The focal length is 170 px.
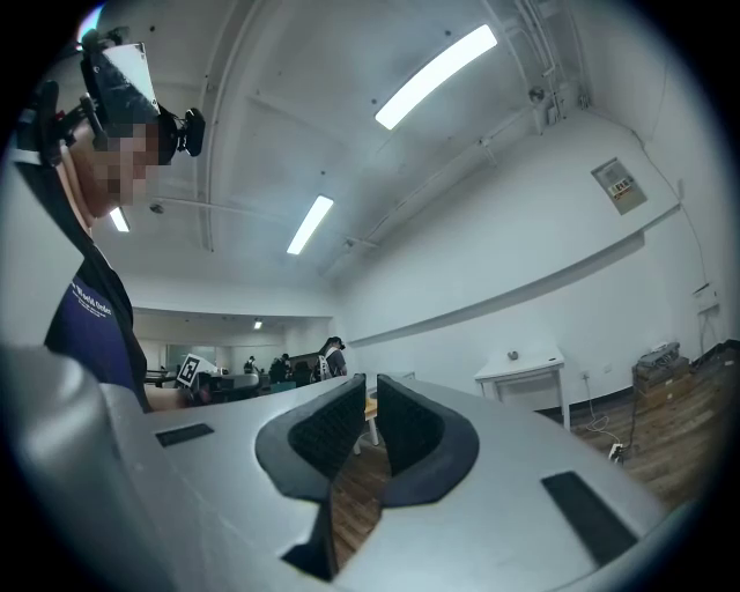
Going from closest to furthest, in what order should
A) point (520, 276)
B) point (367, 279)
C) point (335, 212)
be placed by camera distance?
point (520, 276)
point (335, 212)
point (367, 279)

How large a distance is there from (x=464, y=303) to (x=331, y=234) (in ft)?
9.10

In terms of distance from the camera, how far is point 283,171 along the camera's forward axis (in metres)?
2.03

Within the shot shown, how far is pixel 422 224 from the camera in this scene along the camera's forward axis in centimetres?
279.6

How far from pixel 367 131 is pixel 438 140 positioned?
99.0 centimetres

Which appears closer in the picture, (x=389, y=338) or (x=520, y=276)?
(x=520, y=276)

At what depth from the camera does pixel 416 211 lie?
2.85 meters

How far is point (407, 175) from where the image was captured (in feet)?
7.79

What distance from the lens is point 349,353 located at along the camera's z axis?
431.4 centimetres

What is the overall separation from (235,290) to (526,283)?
4.91 meters

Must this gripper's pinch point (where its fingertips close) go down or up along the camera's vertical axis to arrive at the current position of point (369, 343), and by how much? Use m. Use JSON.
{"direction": "down", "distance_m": 1.089}

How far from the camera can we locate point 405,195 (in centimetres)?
265.2

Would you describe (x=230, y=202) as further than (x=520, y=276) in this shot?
Yes

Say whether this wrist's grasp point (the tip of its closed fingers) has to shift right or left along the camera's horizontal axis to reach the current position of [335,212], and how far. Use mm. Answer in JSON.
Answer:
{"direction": "left", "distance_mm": 582}

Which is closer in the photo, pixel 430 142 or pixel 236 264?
pixel 430 142

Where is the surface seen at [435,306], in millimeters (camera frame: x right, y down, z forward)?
(1006, 199, 2538)

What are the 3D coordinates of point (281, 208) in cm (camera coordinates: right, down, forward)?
(-149.2, -145.8, 263.1)

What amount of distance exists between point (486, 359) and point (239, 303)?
4.48m

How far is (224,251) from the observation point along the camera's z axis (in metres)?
3.20

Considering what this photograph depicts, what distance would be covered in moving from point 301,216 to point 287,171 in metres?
0.92

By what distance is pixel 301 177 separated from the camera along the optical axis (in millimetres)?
2186

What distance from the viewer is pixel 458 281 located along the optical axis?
228.4cm

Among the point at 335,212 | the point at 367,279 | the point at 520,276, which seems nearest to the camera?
the point at 520,276

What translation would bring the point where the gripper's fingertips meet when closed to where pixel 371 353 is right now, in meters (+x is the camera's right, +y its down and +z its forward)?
(0.071, 1.282, 3.689)

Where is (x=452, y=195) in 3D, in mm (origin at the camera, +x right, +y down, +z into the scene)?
(1311, -1533, 2368)

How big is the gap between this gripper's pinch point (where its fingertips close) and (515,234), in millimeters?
2538

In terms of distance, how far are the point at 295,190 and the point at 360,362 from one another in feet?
12.55
